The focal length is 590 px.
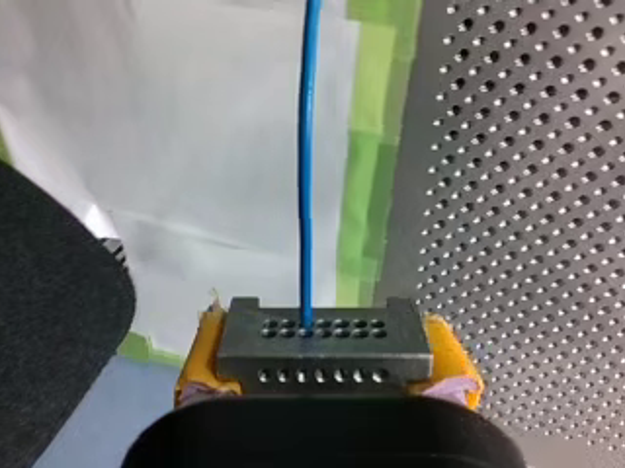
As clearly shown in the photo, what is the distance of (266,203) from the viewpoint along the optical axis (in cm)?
54.9

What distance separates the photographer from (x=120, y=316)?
0.684 metres

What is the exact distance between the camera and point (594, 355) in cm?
51.8

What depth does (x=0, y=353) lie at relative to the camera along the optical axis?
563mm

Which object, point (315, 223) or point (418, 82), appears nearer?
point (418, 82)

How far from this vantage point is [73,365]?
2.042 feet

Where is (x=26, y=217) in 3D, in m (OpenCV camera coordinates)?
(-0.302, -0.017, 0.625)

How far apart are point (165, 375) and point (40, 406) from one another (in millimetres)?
203

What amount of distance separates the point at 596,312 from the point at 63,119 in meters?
0.519

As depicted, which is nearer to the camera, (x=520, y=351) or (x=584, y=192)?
(x=584, y=192)

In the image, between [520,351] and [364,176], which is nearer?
[364,176]

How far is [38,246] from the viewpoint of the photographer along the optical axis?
24.41 inches

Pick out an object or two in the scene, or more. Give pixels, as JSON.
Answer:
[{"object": "blue cable", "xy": [307, 164]}, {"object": "grey connector", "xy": [325, 350]}]

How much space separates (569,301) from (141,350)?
521mm

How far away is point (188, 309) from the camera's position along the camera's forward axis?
0.683 m

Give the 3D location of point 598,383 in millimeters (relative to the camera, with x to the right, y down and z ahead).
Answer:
(261, 136, 534)

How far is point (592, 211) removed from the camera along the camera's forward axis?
1.460ft

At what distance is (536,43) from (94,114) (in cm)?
39.3
